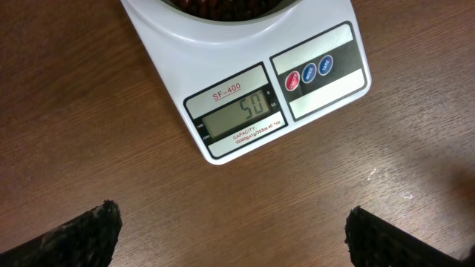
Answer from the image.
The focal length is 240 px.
* **Aim at the white scale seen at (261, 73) image vertical direction:** up
* **lateral correction for the white scale:** right: 0.7 inches
